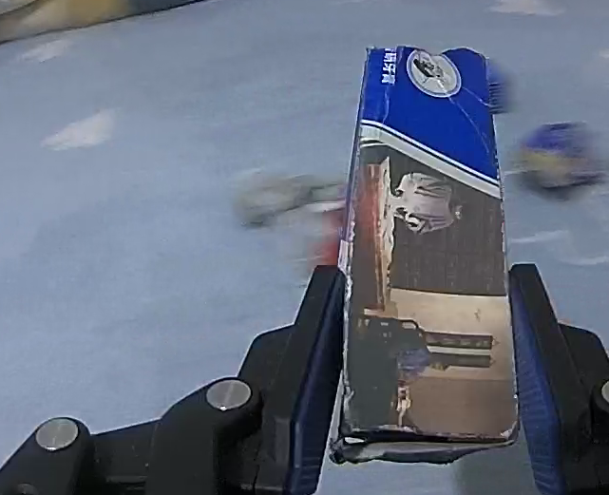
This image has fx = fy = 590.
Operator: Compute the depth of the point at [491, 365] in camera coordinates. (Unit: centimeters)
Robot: 9.9 cm
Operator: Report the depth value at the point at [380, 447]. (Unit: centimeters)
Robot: 9.8 cm
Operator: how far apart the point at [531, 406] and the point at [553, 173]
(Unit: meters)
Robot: 0.327 m
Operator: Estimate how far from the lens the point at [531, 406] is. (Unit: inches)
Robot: 3.3 in
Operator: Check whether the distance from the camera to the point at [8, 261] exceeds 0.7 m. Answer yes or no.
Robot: no
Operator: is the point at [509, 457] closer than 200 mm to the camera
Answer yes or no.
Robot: no
